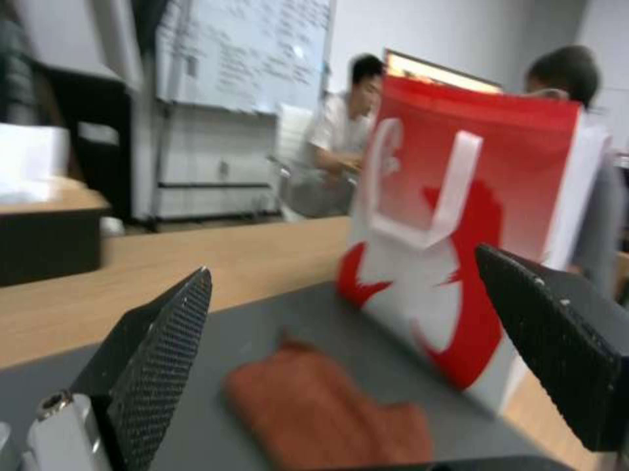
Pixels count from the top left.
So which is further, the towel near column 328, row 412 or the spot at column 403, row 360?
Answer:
the spot at column 403, row 360
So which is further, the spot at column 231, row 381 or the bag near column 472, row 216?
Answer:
the bag near column 472, row 216
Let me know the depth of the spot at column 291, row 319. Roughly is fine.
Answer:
Approximately 49 centimeters.
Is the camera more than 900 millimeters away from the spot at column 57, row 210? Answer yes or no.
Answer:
no
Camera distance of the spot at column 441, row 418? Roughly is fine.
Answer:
I'd estimate 41 centimeters.
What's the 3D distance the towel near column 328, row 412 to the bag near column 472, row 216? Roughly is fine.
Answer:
Looks like 26 centimeters.
